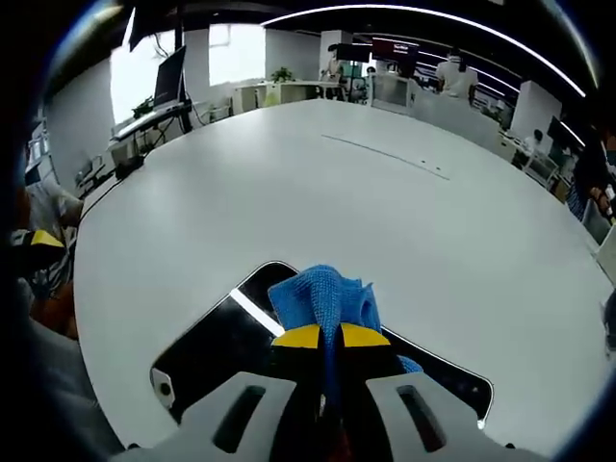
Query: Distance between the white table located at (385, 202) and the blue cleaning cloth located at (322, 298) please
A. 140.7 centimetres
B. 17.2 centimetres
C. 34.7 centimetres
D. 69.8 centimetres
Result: B. 17.2 centimetres
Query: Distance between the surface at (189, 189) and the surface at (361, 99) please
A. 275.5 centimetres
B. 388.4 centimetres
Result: B. 388.4 centimetres
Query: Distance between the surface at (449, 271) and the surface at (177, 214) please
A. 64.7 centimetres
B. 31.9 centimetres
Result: B. 31.9 centimetres
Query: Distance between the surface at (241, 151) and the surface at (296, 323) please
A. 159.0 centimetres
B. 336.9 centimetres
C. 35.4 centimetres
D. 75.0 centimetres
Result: C. 35.4 centimetres
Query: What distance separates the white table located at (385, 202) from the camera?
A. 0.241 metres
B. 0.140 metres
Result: A. 0.241 metres
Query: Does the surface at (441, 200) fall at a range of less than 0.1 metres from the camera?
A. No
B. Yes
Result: A. No
